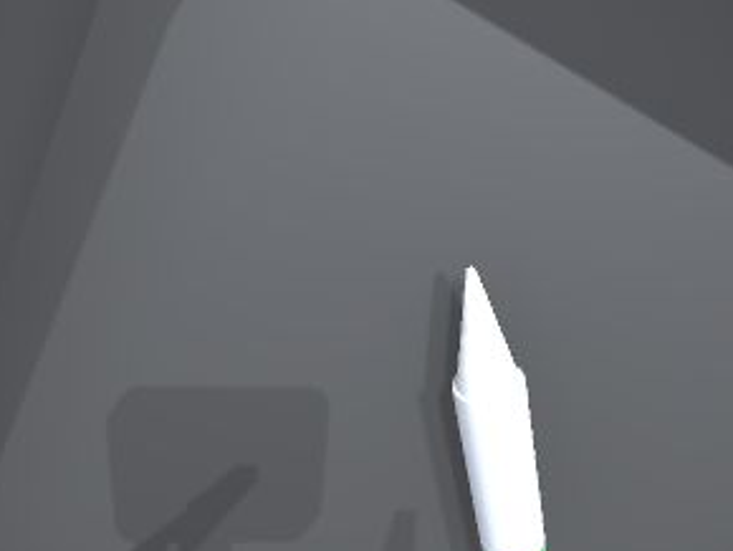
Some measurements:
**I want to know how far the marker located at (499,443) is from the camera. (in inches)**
6.7 inches

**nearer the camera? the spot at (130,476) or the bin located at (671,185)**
the bin located at (671,185)

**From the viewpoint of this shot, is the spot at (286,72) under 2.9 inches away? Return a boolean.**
false

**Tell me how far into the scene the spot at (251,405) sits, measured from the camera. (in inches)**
7.2 inches

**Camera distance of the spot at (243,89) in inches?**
5.7 inches

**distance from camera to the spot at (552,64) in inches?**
5.8 inches

